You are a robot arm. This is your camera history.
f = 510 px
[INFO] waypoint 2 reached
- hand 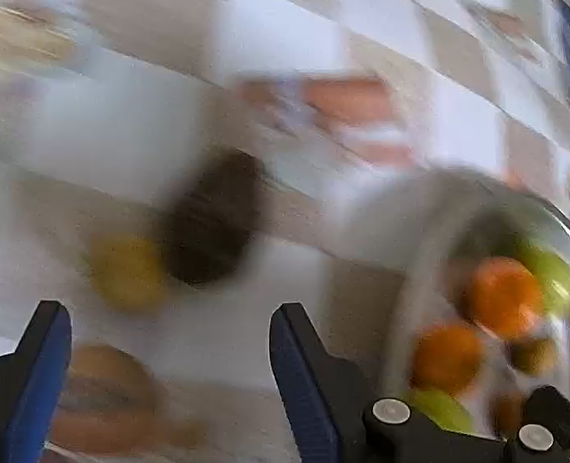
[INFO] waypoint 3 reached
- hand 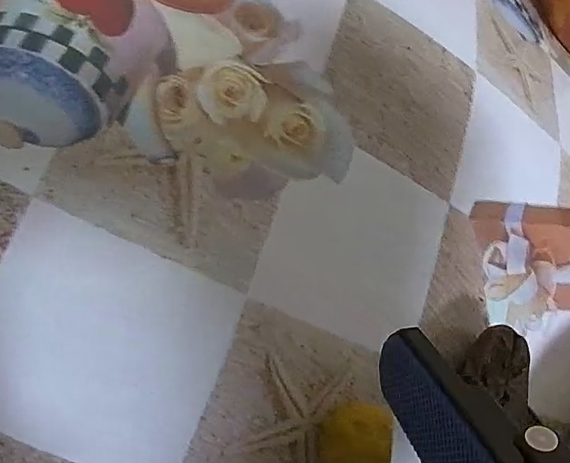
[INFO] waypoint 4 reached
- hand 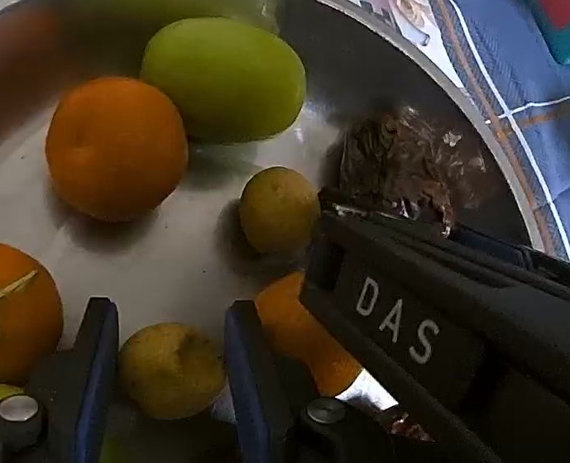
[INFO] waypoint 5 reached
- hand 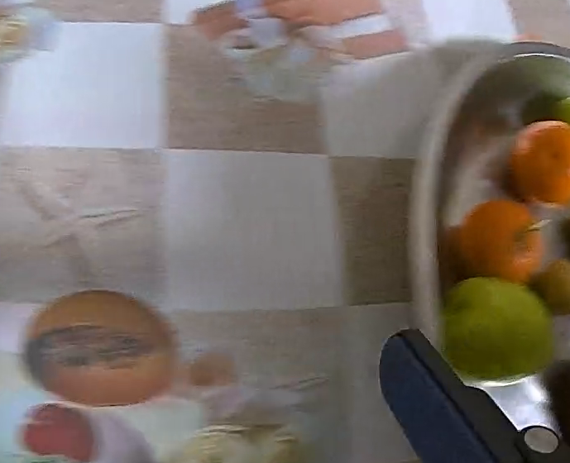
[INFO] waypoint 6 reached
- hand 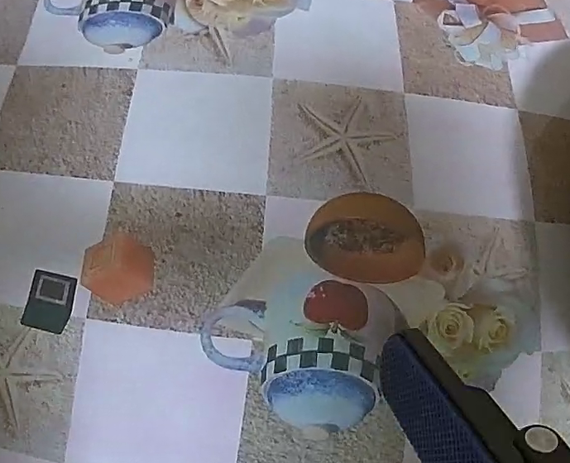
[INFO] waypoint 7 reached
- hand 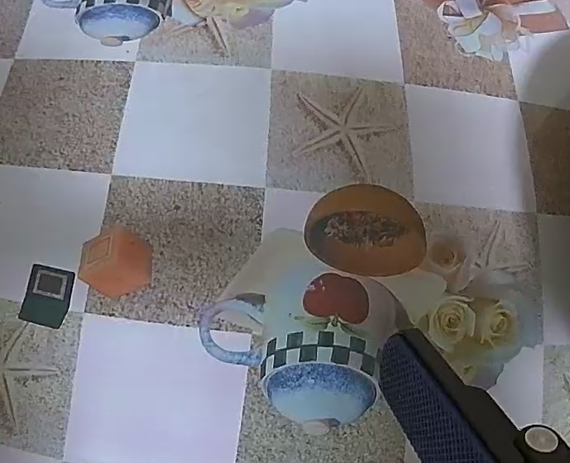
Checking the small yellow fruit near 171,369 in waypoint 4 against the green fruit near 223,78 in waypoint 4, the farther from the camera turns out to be the green fruit.
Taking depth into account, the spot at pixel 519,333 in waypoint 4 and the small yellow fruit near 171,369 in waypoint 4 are 8.2 centimeters apart.
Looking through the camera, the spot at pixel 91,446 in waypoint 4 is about 7.6 centimeters away.
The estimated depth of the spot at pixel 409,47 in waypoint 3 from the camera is 18.7 centimeters.
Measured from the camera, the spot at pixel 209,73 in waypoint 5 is 20.0 centimeters away.
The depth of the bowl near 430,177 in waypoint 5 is 17.4 centimeters.
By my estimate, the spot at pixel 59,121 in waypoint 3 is 12.6 centimeters from the camera.
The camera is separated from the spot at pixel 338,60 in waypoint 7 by 23.6 centimeters.
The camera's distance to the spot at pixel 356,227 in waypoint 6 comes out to 21.5 centimeters.
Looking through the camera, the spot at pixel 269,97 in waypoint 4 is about 14.2 centimeters away.
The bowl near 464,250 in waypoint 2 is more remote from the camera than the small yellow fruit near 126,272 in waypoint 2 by 10.9 centimeters.
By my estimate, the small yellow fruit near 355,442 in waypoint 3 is 13.3 centimeters from the camera.
